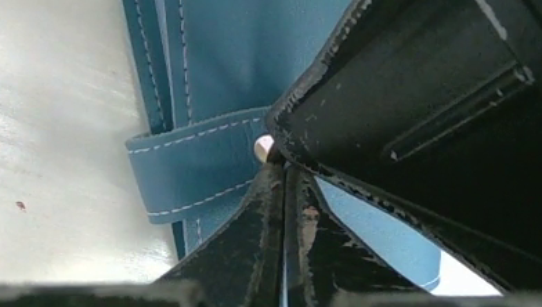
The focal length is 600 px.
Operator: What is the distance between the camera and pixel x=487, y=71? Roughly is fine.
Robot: 84 mm
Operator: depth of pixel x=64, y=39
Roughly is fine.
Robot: 141 mm
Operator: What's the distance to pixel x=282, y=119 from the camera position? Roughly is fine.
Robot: 132 mm
